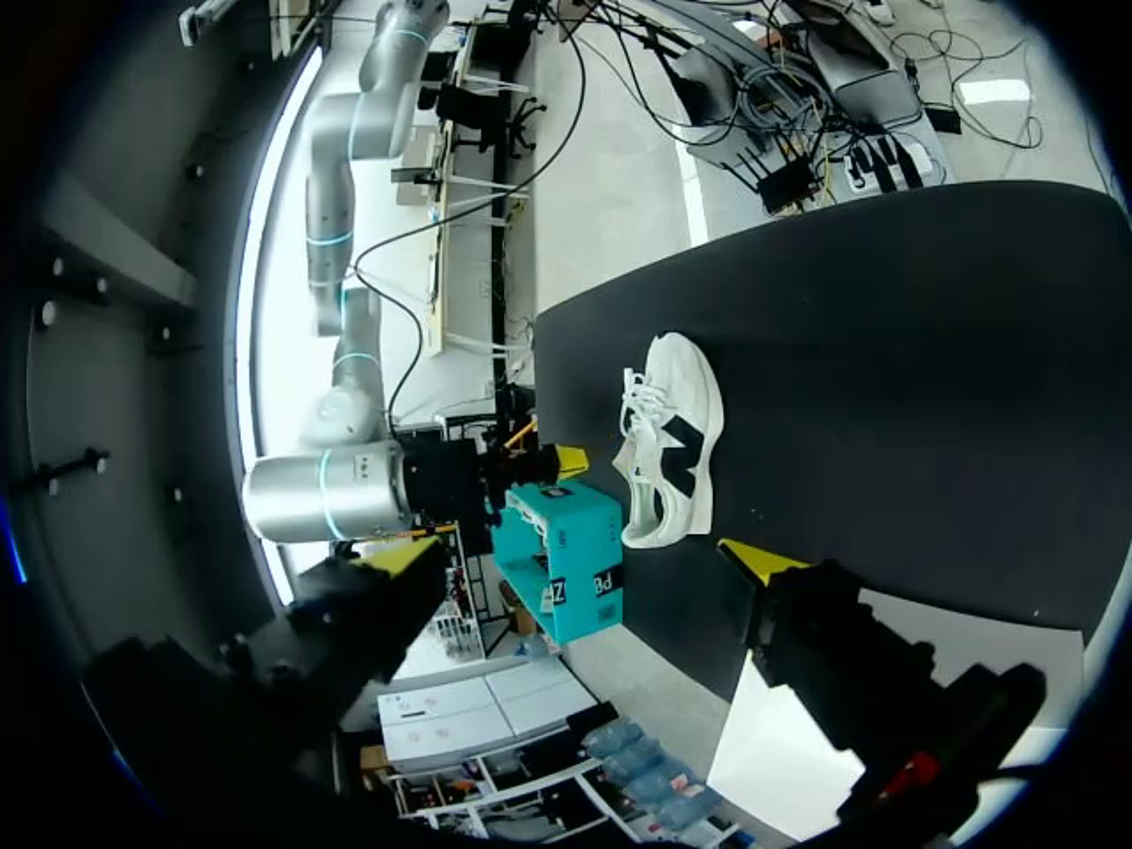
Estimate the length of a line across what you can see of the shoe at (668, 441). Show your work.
Actual size: about 28.2 cm
Endpoints: (656, 548), (680, 335)
Size in pixels = sqrt((680 - 656)^2 + (548 - 335)^2) = 214 px
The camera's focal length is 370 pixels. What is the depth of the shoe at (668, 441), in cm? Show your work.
Depth = focal length * actual size / size in pixels = 370 * 28.2 / 214 = 48.8 cm
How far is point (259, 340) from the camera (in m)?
2.345
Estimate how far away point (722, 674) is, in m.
0.460
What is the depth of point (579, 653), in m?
2.745
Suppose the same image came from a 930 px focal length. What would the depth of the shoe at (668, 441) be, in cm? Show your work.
Depth = focal length * actual size / size in pixels = 930 * 28.2 / 214 = 122.6 cm
